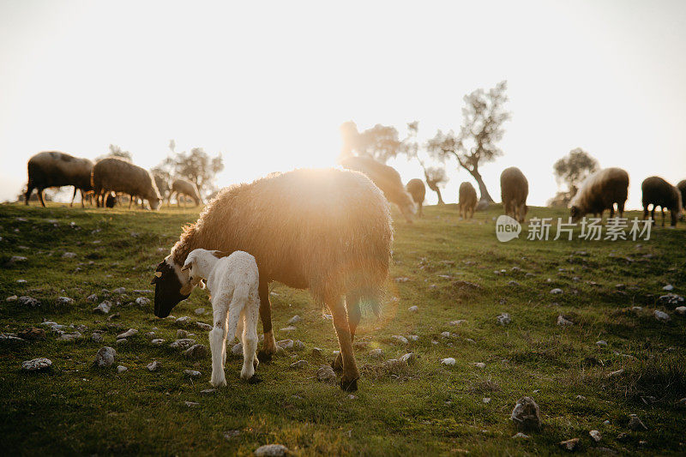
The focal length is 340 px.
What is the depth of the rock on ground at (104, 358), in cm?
476.2
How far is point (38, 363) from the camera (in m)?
4.348
